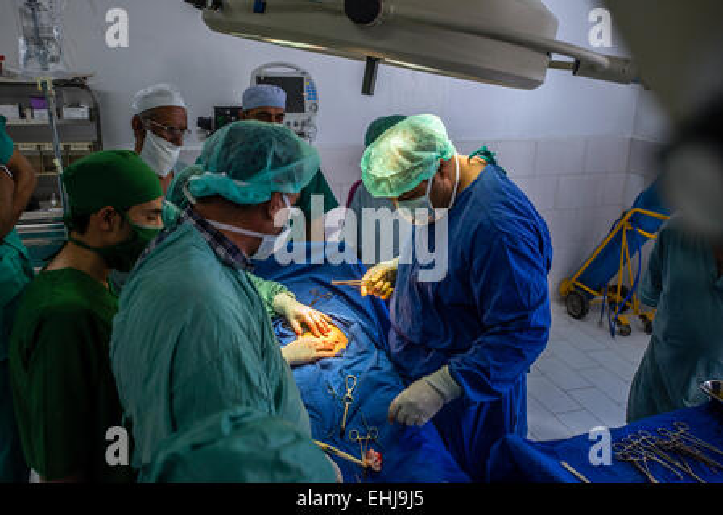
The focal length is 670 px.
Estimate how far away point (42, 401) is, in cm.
140.7
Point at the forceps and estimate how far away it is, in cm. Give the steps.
Position in the image: (348, 399)
Opposite edges: (342, 435), (351, 375)
Size in pixels = √((351 - 342)² + (435 - 375)²) = 61 px
Actual size ≈ 16.6 cm
Distance from the camera = focal length × actual size / size in pixels = 670 × 16.6 / 61 = 182.3 cm
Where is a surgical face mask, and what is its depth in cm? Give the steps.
Position in the image: (124, 248)
Opposite edges: (100, 256), (160, 230)
Size in pixels = √((160 - 100)² + (256 - 230)²) = 65 px
Actual size ≈ 16.1 cm
Distance from the camera = focal length × actual size / size in pixels = 670 × 16.1 / 65 = 166.0 cm
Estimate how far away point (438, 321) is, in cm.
184.0
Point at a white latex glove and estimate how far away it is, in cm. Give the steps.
Position in the image: (424, 398)
Opposite edges: (390, 420), (453, 379)
Size in pixels = √((453 - 390)² + (420 - 379)²) = 75 px
Actual size ≈ 19.0 cm
Distance from the camera = focal length × actual size / size in pixels = 670 × 19.0 / 75 = 169.7 cm
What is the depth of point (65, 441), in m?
1.435
